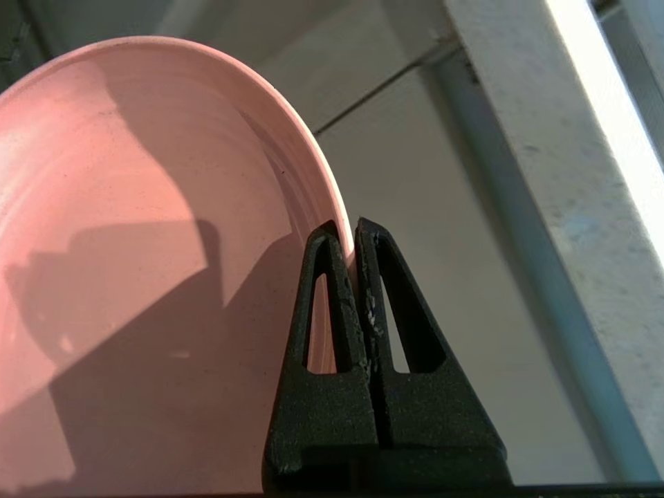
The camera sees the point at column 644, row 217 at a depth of 8.4 inches.
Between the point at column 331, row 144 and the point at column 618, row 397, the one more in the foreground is the point at column 618, row 397.
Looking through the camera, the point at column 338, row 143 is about 12.9 inches away.
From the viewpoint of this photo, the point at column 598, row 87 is 8.5 inches away.
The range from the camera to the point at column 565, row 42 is 8.4 inches.
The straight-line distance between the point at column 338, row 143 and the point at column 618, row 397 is 9.3 inches.
